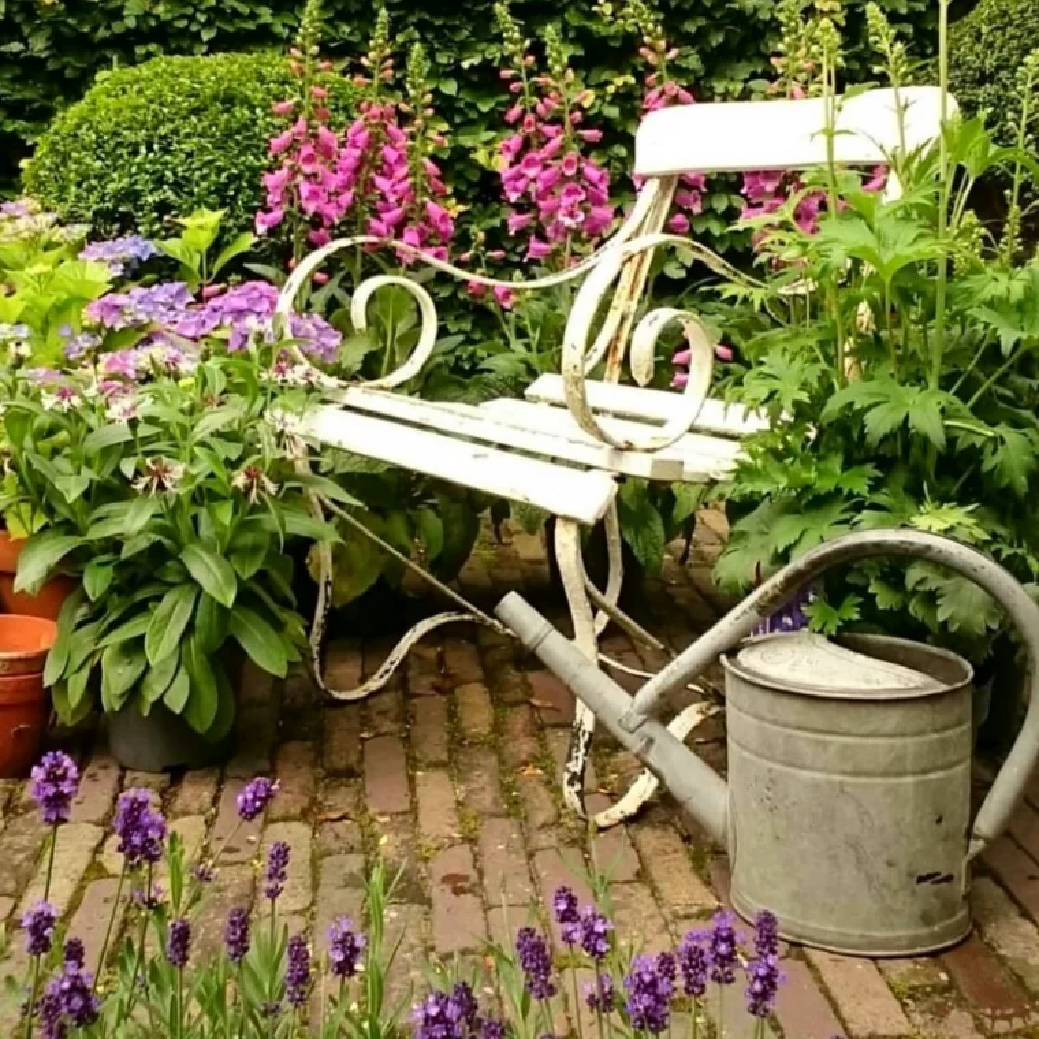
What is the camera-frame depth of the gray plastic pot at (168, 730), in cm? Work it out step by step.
Opposite edges: (107, 743), (243, 665)
Actual size across the line of sight ≈ 31.2 cm
Apparent size = √((243 - 107)² + (743 - 665)²) = 157 px
Focal length ≈ 1520 px
Distance from the camera = focal length × actual size / apparent size = 1520 × 31.2 / 157 = 302.1 cm
